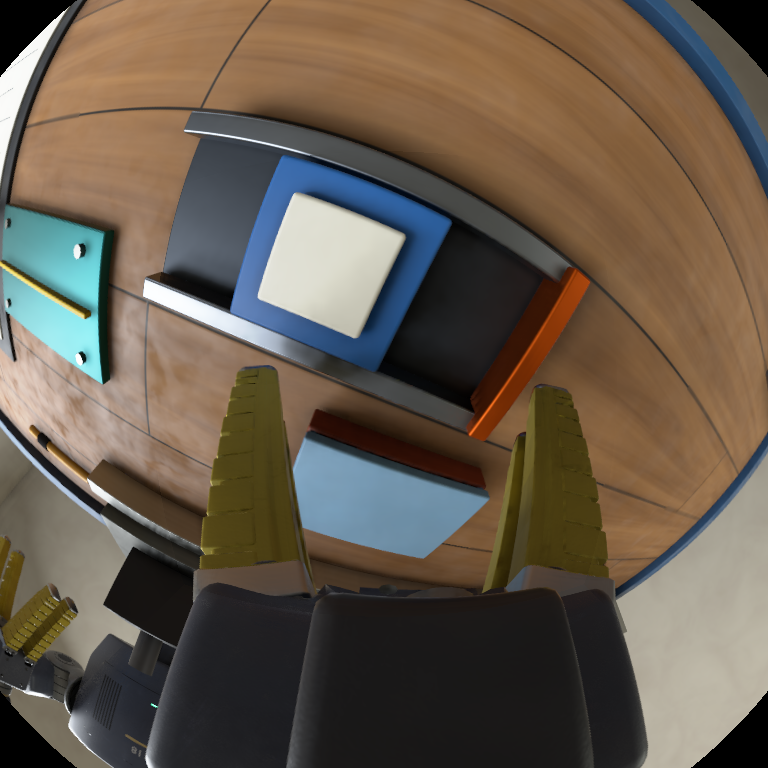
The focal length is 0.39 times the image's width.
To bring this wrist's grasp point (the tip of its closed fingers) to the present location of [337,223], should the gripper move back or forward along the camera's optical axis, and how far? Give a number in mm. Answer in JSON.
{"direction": "back", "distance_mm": 42}

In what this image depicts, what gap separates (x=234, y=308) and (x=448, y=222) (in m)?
0.11

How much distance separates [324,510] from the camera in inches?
8.13

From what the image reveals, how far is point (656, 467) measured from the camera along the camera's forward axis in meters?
0.24

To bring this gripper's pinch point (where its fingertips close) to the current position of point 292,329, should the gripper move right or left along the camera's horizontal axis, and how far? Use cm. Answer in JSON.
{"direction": "left", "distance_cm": 5.4}

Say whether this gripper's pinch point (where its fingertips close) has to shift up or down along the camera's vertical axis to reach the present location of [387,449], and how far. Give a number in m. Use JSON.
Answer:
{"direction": "down", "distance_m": 0.031}

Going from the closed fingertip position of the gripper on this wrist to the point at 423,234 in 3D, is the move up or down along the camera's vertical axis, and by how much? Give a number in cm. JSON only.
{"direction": "up", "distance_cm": 7.6}

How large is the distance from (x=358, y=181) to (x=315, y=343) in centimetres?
7.6

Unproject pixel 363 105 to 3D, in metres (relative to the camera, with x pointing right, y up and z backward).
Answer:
(-0.011, 0.151, -0.110)

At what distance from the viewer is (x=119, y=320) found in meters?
0.17

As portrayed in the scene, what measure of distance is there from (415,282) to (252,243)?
7.5 centimetres

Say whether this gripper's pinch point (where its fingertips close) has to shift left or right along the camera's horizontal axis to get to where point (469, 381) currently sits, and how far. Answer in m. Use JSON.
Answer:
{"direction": "right", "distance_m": 0.042}

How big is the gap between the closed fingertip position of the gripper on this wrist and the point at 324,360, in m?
0.05

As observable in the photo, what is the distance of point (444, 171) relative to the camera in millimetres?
129

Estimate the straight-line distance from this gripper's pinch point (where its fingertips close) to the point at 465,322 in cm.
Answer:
6.1

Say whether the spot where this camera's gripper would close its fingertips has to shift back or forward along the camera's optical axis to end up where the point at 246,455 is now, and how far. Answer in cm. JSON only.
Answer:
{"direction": "back", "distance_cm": 6.6}

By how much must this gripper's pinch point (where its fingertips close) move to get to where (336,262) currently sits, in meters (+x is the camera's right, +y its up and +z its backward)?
(-0.030, 0.063, 0.034)

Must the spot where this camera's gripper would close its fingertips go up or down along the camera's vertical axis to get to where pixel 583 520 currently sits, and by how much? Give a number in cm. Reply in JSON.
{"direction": "down", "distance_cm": 2.3}

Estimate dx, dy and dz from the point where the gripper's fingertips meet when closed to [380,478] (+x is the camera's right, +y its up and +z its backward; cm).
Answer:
(-1.3, -4.8, -4.1)

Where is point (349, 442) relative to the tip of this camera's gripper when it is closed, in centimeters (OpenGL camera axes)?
(-3.3, -2.4, -4.3)
